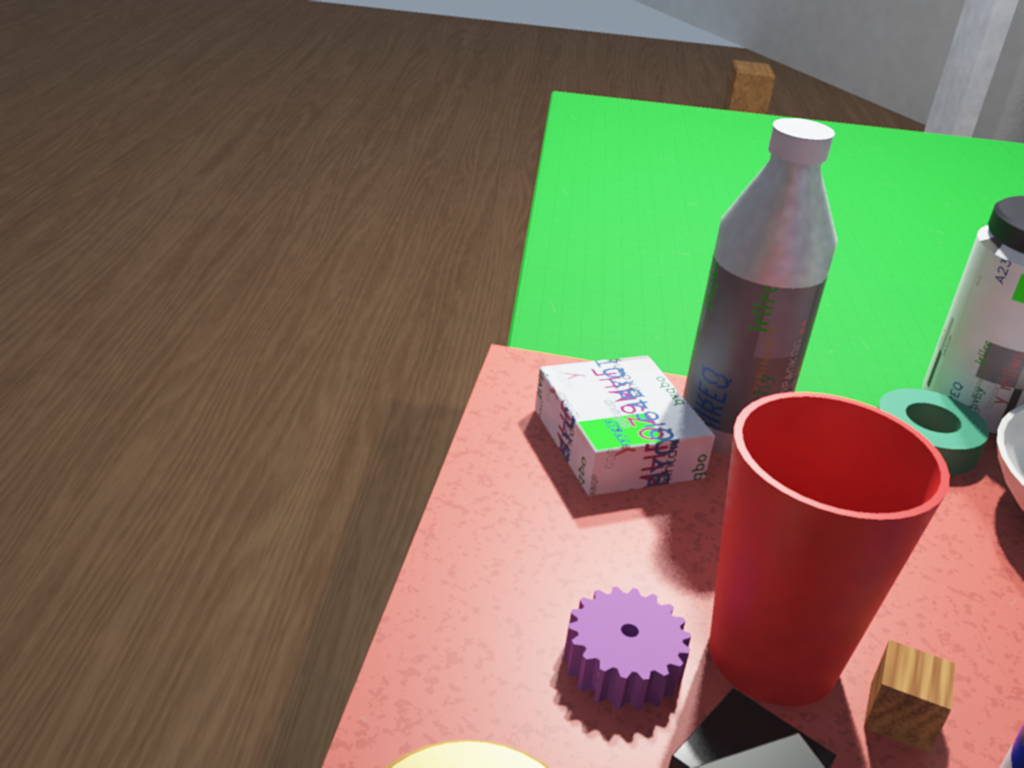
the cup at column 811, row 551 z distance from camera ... 36.5 centimeters
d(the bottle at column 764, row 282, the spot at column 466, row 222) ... 222.7 centimeters
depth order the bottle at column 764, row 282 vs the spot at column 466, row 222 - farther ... the spot at column 466, row 222
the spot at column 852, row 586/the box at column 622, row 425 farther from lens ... the box at column 622, row 425
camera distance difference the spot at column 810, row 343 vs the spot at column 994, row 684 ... 25.5 centimeters
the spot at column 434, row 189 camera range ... 286.7 centimeters
